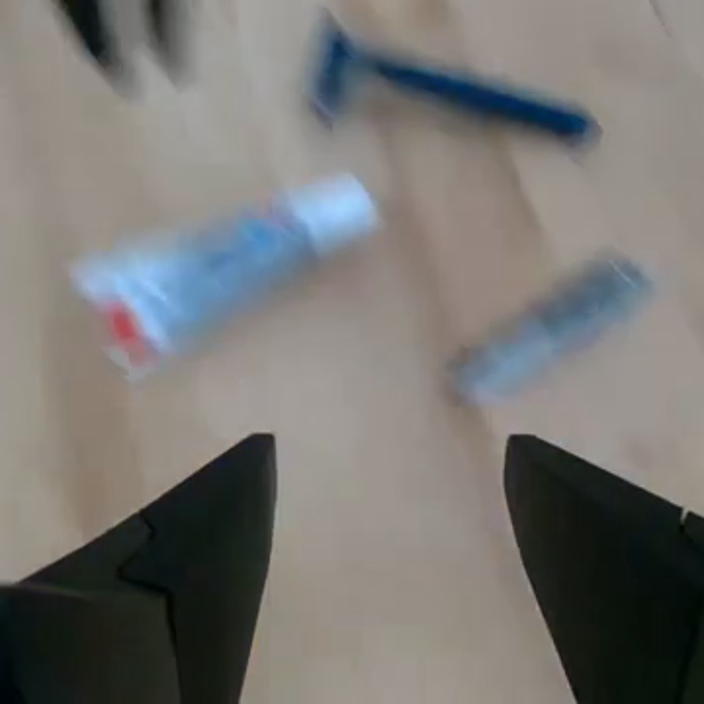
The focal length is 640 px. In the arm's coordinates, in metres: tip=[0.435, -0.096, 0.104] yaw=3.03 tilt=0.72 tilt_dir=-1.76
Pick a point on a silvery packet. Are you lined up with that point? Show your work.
Silvery packet: pixel (552, 329)
Where the gripper would land, going straight down: (347, 531)
Error right in the image ≈ 0.075 m
Error up in the image ≈ 0.071 m
Image right, in the arm's axes = (cos(yaw), sin(yaw)) = (cos(3.03), sin(3.03)) = (-0.994, 0.111)
Image up, in the arm's axes = (-sin(yaw), cos(yaw)) = (-0.111, -0.994)
Move = error right × image right + error up × image up = 0.075 × (-0.994, 0.111) + 0.071 × (-0.111, -0.994) = (-0.082, -0.062) m
New position = tip + move = (0.435, -0.096) + (-0.082, -0.062) = (0.353, -0.158) m
Length of the move = √((-0.082)² + (-0.062)²) = 0.103 m
Lined up (within 0.02 m)? 0.103 ≥ 0.02, so no
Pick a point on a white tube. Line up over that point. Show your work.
White tube: pixel (218, 270)
Where the gripper would land, going straight down: (347, 531)
Error right in the image ≈ -0.044 m
Error up in the image ≈ 0.081 m
Image right, in the arm's axes = (cos(yaw), sin(yaw)) = (cos(3.03), sin(3.03)) = (-0.994, 0.111)
Image up, in the arm's axes = (-sin(yaw), cos(yaw)) = (-0.111, -0.994)
Move = error right × image right + error up × image up = -0.044 × (-0.994, 0.111) + 0.081 × (-0.111, -0.994) = (0.035, -0.085) m
New position = tip + move = (0.435, -0.096) + (0.035, -0.085) = (0.470, -0.181) m
Length of the move = √(0.035² + (-0.085)²) = 0.092 m
Lined up before the move (within 0.02 m)? 0.092 ≥ 0.02, so no
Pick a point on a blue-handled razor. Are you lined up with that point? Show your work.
Blue-handled razor: pixel (448, 88)
Where the gripper would land, going straight down: (347, 531)
Error right in the image ≈ 0.040 m
Error up in the image ≈ 0.170 m
Image right, in the arm's axes = (cos(yaw), sin(yaw)) = (cos(3.03), sin(3.03)) = (-0.994, 0.111)
Image up, in the arm's axes = (-sin(yaw), cos(yaw)) = (-0.111, -0.994)
Move = error right × image right + error up × image up = 0.040 × (-0.994, 0.111) + 0.170 × (-0.111, -0.994) = (-0.059, -0.165) m
New position = tip + move = (0.435, -0.096) + (-0.059, -0.165) = (0.376, -0.261) m
Length of the move = √((-0.059)² + (-0.165)²) = 0.175 m
Lined up (within 0.02 m)? 0.175 ≥ 0.02, so no
